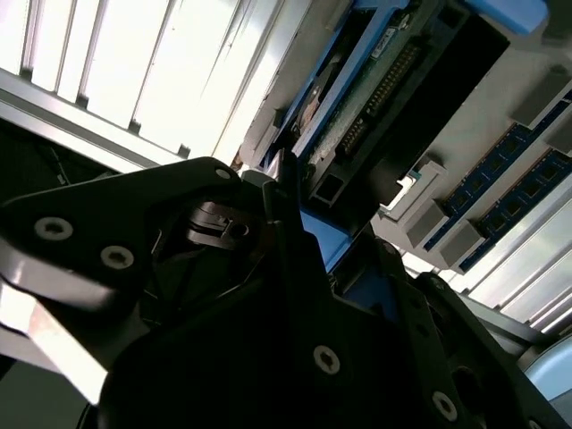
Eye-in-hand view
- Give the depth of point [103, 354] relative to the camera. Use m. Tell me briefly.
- About 0.061 meters.
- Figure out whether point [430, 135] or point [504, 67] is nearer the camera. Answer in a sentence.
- The closer one is point [430, 135].
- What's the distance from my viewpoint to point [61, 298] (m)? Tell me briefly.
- 0.064 meters from the camera.
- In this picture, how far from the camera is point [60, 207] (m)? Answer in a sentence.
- Its depth is about 0.072 meters.
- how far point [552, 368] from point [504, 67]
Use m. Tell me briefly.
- About 0.279 meters.
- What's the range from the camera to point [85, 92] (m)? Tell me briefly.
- Approximately 0.253 meters.
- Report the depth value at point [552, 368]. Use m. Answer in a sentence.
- The depth is 0.324 meters.
